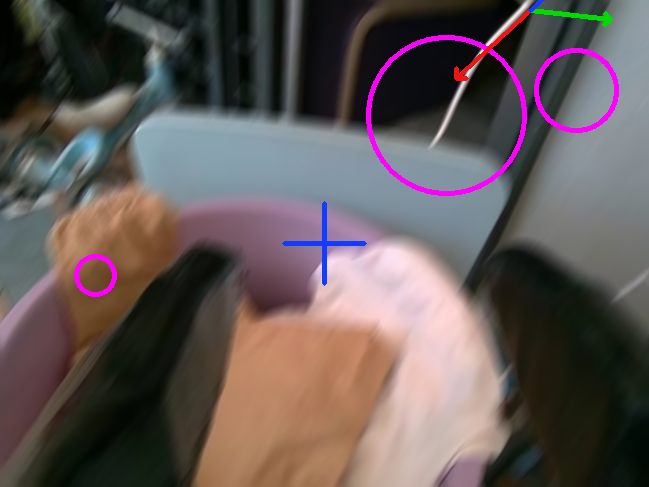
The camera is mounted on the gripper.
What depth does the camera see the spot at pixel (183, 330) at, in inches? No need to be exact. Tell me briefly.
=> Roughly 3 inches from the viewpoint.
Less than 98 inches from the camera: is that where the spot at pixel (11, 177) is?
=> yep
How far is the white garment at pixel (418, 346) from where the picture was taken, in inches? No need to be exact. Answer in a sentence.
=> That's 13 inches.
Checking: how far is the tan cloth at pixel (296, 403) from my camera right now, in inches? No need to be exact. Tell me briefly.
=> Looks like 12 inches.
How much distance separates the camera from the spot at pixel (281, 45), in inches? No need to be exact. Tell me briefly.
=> Looks like 49 inches.
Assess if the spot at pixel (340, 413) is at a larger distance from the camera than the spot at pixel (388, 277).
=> nope
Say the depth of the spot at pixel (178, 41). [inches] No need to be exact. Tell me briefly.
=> Somewhere near 45 inches.
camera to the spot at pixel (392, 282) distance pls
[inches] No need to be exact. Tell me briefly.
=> Around 15 inches.
